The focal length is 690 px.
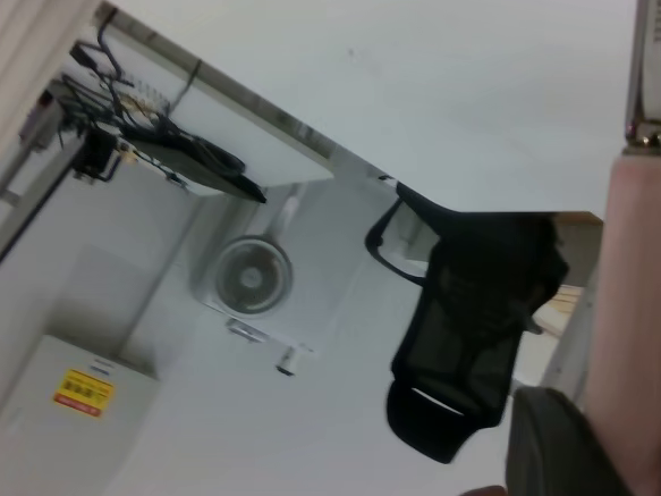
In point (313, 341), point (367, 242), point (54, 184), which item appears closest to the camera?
point (54, 184)

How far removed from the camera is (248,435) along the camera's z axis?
232.4cm

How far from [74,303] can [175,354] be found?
13.96 inches

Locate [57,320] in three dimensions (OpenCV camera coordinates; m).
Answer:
(-0.854, 0.227, 2.158)

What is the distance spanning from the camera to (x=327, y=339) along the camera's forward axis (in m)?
2.228

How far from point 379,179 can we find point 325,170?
125.8 cm

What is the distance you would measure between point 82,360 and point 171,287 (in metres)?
0.351

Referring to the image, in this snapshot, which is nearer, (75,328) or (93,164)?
(93,164)

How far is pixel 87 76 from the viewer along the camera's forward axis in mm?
1133

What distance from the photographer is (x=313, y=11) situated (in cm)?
40.1

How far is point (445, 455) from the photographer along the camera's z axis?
6.306 feet

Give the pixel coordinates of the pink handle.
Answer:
(632, 335)

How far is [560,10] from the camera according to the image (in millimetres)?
299

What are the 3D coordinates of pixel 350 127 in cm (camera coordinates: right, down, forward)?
(1.7, -9.9, 57.0)

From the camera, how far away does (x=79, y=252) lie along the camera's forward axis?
7.111 feet

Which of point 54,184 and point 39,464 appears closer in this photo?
point 54,184

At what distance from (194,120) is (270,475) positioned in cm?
159.3

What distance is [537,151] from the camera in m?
0.454
